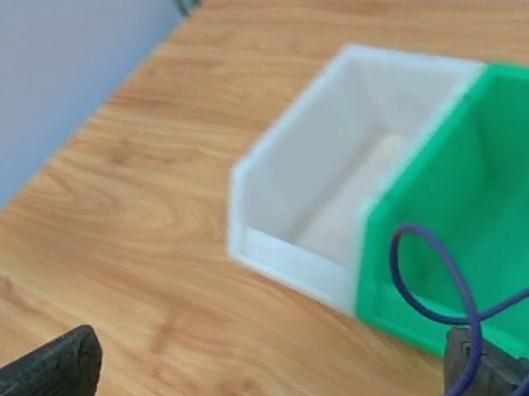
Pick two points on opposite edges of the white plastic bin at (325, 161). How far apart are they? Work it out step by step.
Real size ≈ 18.5 cm
Edge pixels: (273, 278), (394, 52)
Size in pixels = √((394 − 273)² + (278 − 52)²) = 256 px
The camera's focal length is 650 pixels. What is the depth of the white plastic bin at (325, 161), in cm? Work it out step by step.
Depth = focal length × real size ÷ size in pixels = 650 × 18.5 ÷ 256 = 47.0 cm
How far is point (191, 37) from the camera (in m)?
0.78
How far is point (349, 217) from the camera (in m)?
0.50
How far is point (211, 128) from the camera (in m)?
0.65
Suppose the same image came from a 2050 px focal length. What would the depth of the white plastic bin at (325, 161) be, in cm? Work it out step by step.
Depth = focal length × real size ÷ size in pixels = 2050 × 18.5 ÷ 256 = 148.1 cm
